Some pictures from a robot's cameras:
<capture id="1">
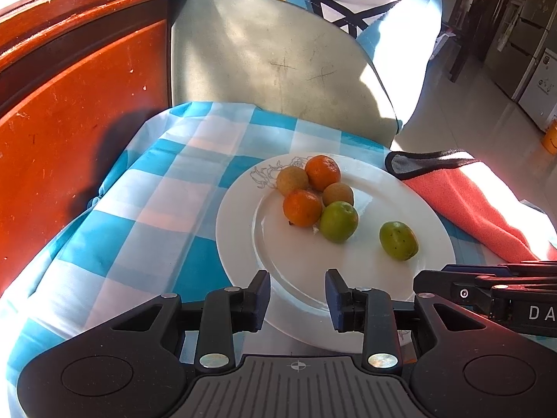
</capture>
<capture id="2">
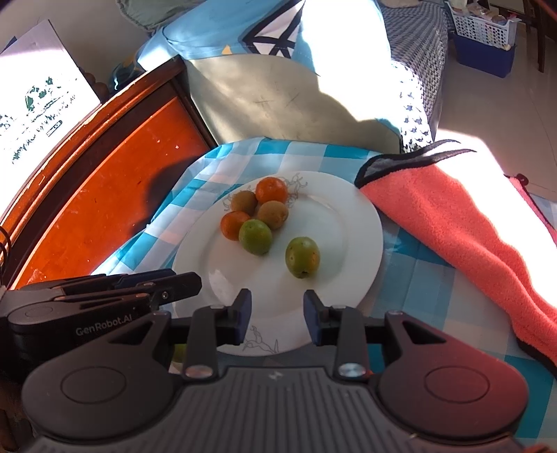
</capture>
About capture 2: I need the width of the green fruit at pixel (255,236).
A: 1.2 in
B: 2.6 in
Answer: A
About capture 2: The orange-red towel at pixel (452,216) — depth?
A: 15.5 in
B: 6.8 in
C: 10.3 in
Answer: B
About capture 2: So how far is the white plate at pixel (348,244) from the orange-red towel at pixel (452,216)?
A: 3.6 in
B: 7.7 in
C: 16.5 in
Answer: A
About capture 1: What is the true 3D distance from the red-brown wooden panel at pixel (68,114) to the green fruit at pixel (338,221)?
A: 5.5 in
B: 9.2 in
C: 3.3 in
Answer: B
